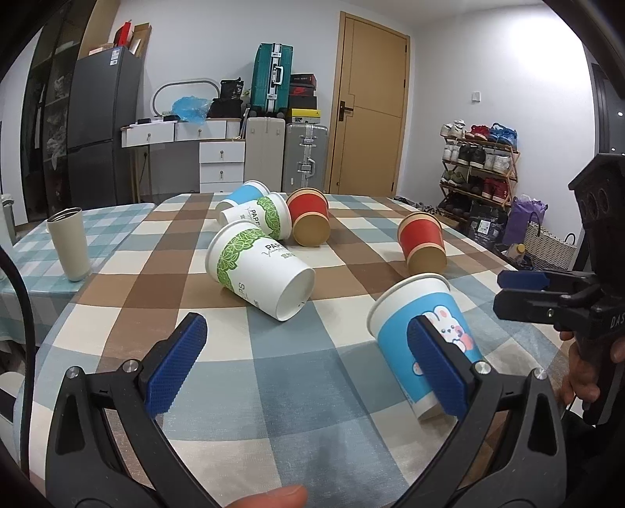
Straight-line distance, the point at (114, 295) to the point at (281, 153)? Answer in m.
1.90 m
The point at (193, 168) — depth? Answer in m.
2.03 m
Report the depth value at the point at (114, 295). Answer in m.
0.21 m
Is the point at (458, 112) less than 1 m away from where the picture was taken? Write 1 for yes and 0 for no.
0
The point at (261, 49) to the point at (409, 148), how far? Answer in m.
2.66 m
